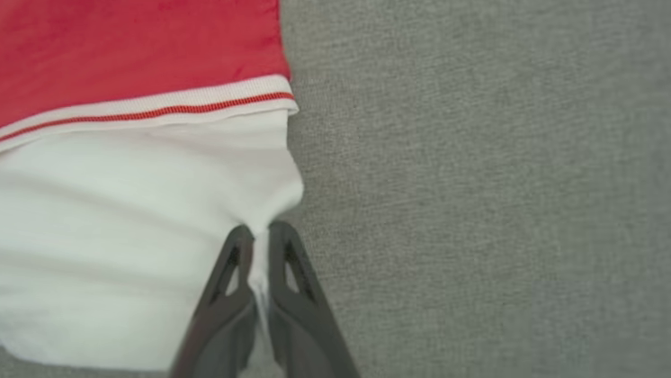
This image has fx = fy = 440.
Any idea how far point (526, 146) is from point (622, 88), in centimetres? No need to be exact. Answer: 4
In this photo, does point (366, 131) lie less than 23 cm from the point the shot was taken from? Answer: yep
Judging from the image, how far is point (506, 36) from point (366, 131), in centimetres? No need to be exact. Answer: 7
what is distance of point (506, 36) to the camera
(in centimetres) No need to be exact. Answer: 19
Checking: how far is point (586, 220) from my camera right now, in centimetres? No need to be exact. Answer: 19
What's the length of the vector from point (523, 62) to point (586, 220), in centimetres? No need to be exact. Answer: 7
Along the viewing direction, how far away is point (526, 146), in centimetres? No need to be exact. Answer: 19
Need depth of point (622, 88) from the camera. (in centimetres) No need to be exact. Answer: 20
